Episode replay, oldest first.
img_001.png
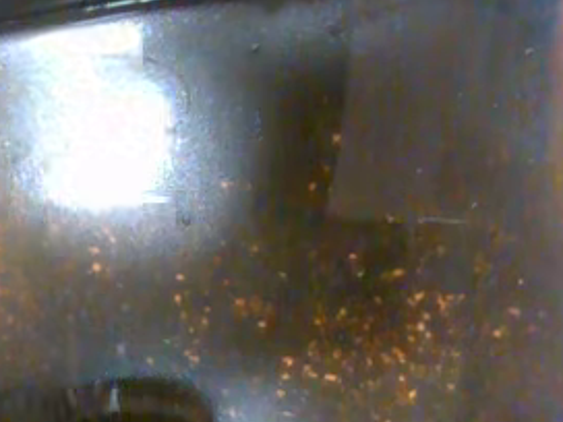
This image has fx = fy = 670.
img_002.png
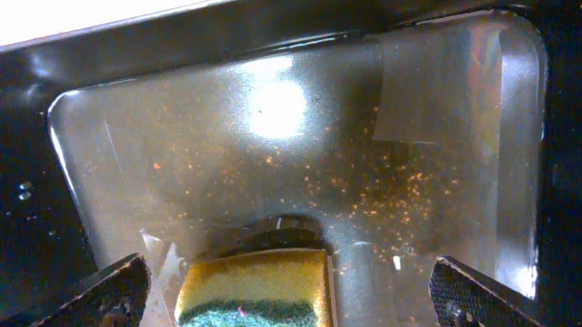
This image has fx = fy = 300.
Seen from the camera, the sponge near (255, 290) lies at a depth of 0.099 m.
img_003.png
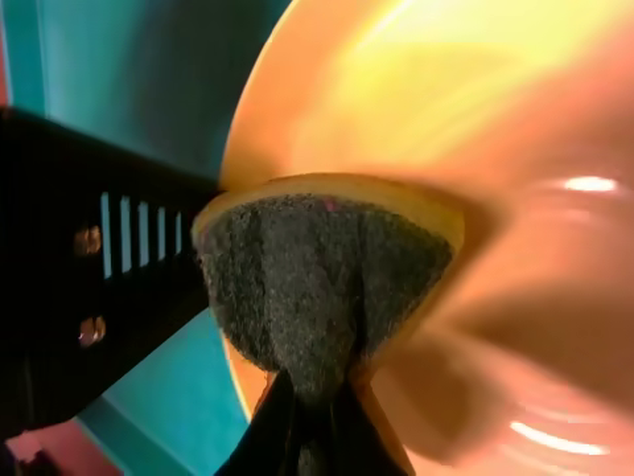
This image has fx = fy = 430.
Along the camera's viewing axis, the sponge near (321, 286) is 0.090 m out.
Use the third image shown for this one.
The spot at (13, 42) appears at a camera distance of 0.227 m.
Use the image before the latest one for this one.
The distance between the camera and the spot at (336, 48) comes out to 0.096 m.
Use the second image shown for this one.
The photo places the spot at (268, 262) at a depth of 0.108 m.
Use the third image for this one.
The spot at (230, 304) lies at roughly 0.095 m from the camera.
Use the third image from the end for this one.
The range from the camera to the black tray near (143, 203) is 0.104 m.
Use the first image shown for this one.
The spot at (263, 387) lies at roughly 0.111 m from the camera.
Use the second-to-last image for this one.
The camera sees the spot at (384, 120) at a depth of 0.100 m.
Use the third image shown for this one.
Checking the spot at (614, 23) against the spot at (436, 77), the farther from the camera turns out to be the spot at (436, 77).
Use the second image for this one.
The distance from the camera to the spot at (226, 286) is 0.102 m.
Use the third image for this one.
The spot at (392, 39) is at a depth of 0.109 m.
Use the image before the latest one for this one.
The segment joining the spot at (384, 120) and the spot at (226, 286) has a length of 0.079 m.
